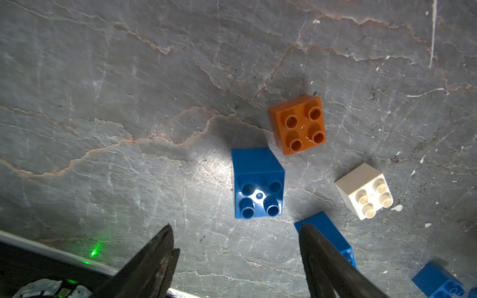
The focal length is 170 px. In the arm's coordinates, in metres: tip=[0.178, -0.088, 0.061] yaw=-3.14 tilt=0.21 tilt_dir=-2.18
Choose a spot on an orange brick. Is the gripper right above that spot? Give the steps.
Orange brick: pixel (297, 125)
Going straight down, the gripper lands at: (230, 186)
Gap right in the image: about 0.042 m
Gap up in the image: about 0.055 m
Image right, in the arm's axes = (cos(yaw), sin(yaw)) = (cos(-3.14), sin(-3.14)) = (-1.000, -0.002)
Image up, in the arm's axes = (-sin(yaw), cos(yaw)) = (0.002, -1.000)
Move = gap right * image right + gap up * image up = 0.042 * (-1.000, -0.002) + 0.055 * (0.002, -1.000) = (-0.042, -0.055) m
New position = tip + move = (0.178, -0.088) + (-0.042, -0.055) = (0.136, -0.143) m
Length of the move = sqrt((-0.042)^2 + (-0.055)^2) = 0.069 m
Lined up (within 0.02 m)? 0.069 >= 0.02, so no
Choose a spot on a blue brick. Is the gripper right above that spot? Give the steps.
Blue brick: pixel (258, 183)
Going straight down, the gripper lands at: (230, 186)
Gap right in the image: about 0.014 m
Gap up in the image: about 0.024 m
Image right, in the arm's axes = (cos(yaw), sin(yaw)) = (cos(-3.14), sin(-3.14)) = (-1.000, -0.002)
Image up, in the arm's axes = (-sin(yaw), cos(yaw)) = (0.002, -1.000)
Move = gap right * image right + gap up * image up = 0.014 * (-1.000, -0.002) + 0.024 * (0.002, -1.000) = (-0.014, -0.024) m
New position = tip + move = (0.178, -0.088) + (-0.014, -0.024) = (0.164, -0.112) m
Length of the move = sqrt((-0.014)^2 + (-0.024)^2) = 0.028 m
Lined up (within 0.02 m)? 0.028 >= 0.02, so no
